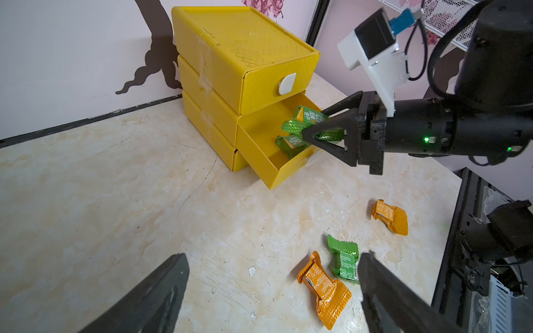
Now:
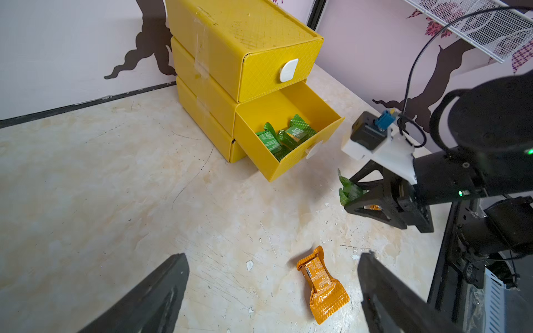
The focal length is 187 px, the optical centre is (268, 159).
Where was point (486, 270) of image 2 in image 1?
[492, 277]
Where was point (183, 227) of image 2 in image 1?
[188, 233]
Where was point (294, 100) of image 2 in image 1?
[293, 110]
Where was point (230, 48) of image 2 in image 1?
[232, 66]
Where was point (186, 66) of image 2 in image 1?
[192, 82]
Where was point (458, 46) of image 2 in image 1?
[454, 54]
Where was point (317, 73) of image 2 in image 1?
[317, 83]
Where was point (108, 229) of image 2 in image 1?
[118, 236]
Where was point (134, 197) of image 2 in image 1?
[142, 205]
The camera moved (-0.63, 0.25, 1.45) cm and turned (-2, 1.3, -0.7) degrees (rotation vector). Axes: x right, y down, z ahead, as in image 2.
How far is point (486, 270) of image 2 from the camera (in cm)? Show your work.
Match in image 1: (492, 277)
Lens distortion: small, but non-square pixels can throw off triangulation
Depth ≈ 40.6 cm
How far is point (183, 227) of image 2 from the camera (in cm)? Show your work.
Match in image 1: (188, 233)
Lens distortion: small
With the camera's turn undone = (188, 233) rotated by (2, -1.3, 0.7) degrees = (183, 225)
Shift in y = 225 − 227 = -2 px, too small to triangulate
Depth ≈ 30.7 cm
